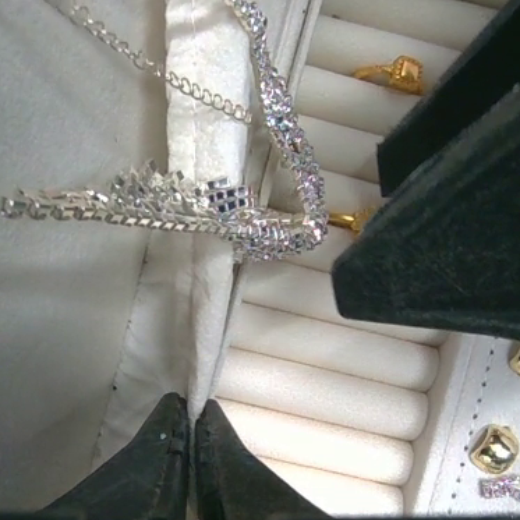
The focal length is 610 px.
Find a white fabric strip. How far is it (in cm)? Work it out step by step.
Location: (275, 384)
Opposite edges: (318, 419), (329, 371)
Span in pixels = sqrt((329 - 318)**2 + (419 - 371)**2) = 49 px
True span ~ 1.3 cm
Depth = focal length * true span / span in pixels = 610 * 1.3 / 49 = 16.2 cm
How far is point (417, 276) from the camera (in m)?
0.097
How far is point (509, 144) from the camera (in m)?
0.079
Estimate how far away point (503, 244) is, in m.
0.088
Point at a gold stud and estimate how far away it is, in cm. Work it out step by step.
Location: (496, 449)
Opposite edges: (483, 470), (510, 430)
Span in pixels = sqrt((510 - 483)**2 + (470 - 430)**2) = 48 px
True span ~ 1.3 cm
Depth = focal length * true span / span in pixels = 610 * 1.3 / 48 = 16.5 cm
